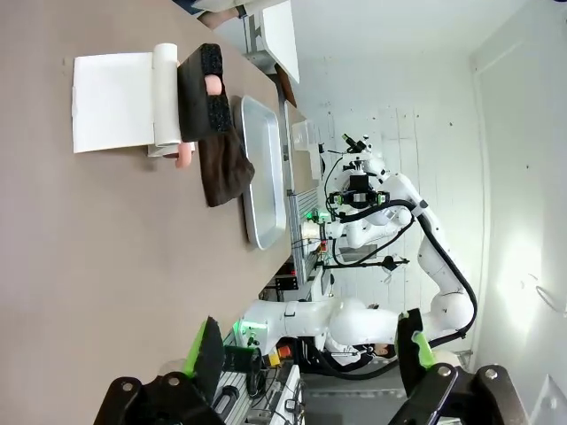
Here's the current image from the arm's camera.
How far is the surface at (497, 95) away from the taupe tabletop at (98, 266)? (Unit: metres) Answer in JSON. -> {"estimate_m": 3.79}
How far is the surface at (497, 95) from me, looking through this camera? (Unit: metres) Answer in JSON. -> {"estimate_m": 2.77}
From where the camera stands, is the taupe tabletop at (98, 266) or the surface at (322, 314) closer? Answer in JSON. -> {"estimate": "taupe tabletop at (98, 266)"}
For this image, determine the depth of the surface at (542, 68). (Unit: metres) Answer in JSON. -> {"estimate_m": 1.79}
The surface at (524, 194) is it farther from camera than the surface at (444, 82)? Answer in JSON. -> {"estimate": false}
Less than 0.19 m between the lens and the surface at (162, 320)? Answer in JSON. -> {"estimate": false}
What's the range from the camera to the surface at (495, 208)? (Unit: metres) Answer in JSON. -> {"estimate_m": 3.15}
